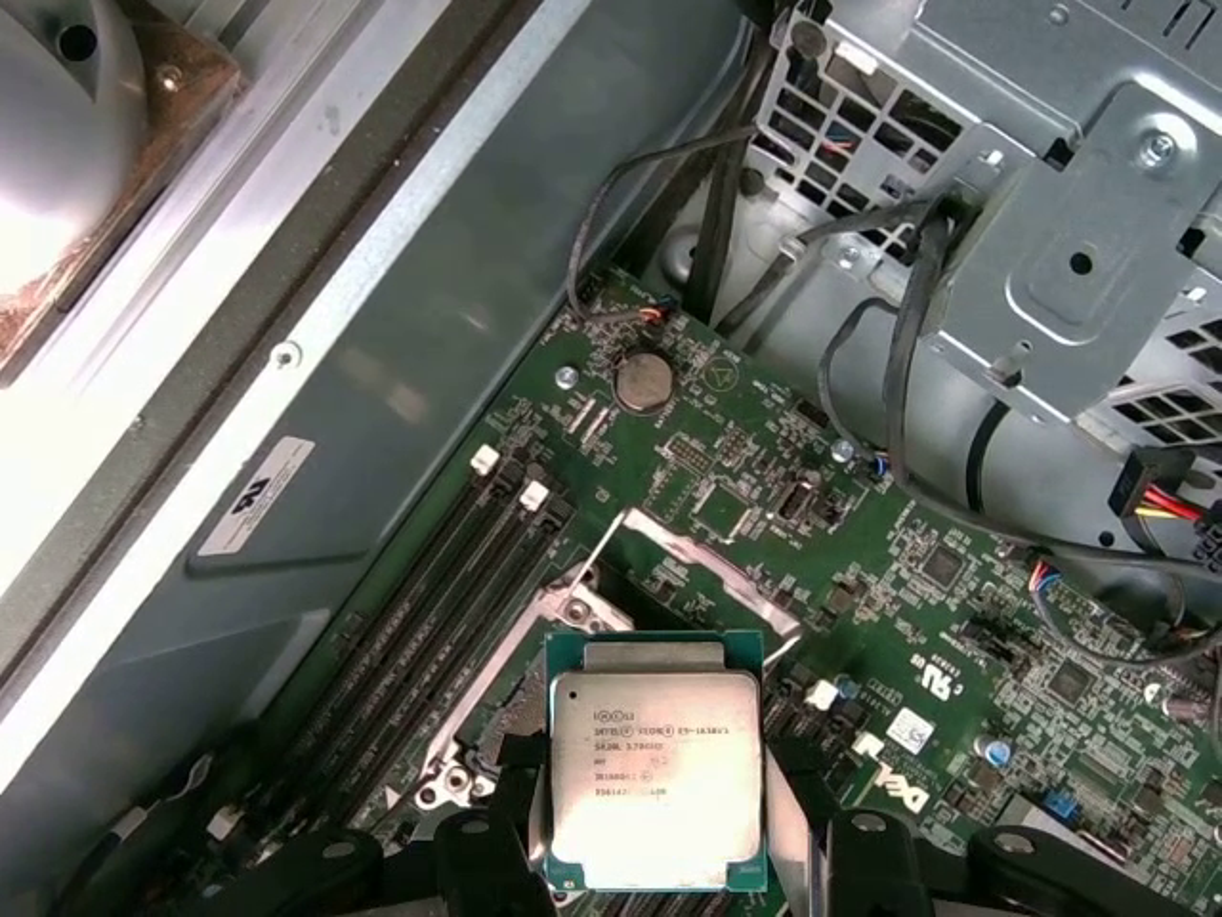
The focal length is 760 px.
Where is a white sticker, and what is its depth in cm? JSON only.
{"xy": [291, 453], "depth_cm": 16.0}
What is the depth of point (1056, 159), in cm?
19.3
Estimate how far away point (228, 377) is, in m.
0.120
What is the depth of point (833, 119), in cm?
23.1
